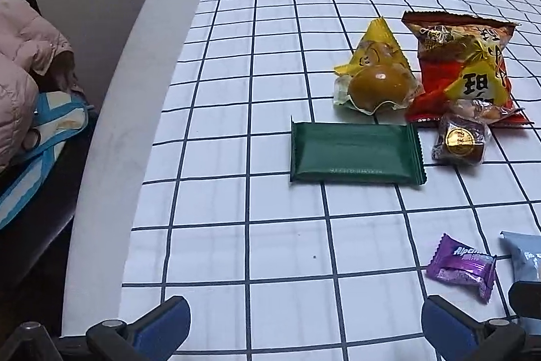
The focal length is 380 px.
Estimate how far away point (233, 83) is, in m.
0.305
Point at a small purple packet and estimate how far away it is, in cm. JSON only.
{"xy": [459, 264], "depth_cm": 19.5}
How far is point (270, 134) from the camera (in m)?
0.266
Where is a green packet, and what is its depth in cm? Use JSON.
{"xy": [354, 152], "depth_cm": 24.1}
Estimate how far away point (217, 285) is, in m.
0.198
